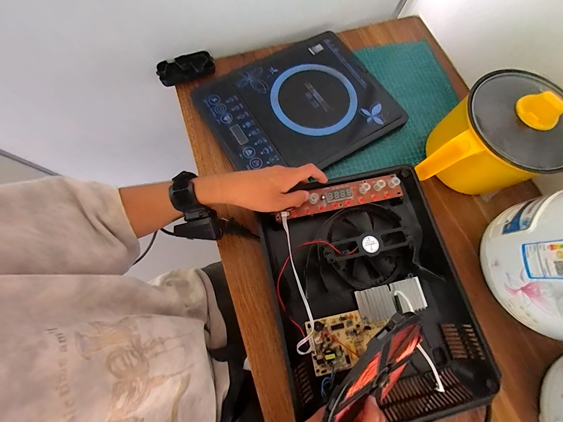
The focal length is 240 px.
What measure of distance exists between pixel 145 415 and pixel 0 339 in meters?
0.150

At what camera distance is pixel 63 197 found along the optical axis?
0.308 metres

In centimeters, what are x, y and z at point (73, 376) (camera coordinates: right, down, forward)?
(-16.1, 12.8, 18.7)

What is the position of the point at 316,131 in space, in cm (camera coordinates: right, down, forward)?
(6.6, -15.3, 46.2)

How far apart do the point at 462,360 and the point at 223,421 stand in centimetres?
40.1

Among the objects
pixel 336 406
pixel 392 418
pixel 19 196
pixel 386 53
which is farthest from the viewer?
pixel 386 53

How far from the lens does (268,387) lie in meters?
0.348

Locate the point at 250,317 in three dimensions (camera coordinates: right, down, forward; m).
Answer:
(-0.049, 0.165, 0.375)

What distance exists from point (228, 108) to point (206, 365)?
43.1 centimetres

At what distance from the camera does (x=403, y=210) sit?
0.408 meters

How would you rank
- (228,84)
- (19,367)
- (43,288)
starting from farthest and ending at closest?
(228,84), (43,288), (19,367)

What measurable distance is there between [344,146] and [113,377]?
44.5 centimetres

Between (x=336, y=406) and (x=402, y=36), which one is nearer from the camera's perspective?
(x=336, y=406)

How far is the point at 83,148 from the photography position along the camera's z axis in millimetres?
715

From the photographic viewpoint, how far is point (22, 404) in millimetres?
156

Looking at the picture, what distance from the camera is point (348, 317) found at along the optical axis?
0.361 metres

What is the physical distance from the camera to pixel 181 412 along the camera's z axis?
0.297 m

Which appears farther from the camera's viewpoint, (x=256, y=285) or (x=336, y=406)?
(x=256, y=285)

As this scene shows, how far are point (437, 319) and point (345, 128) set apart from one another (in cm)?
35.7

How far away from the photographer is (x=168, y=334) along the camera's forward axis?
0.286 meters

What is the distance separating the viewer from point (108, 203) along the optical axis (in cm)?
31.6
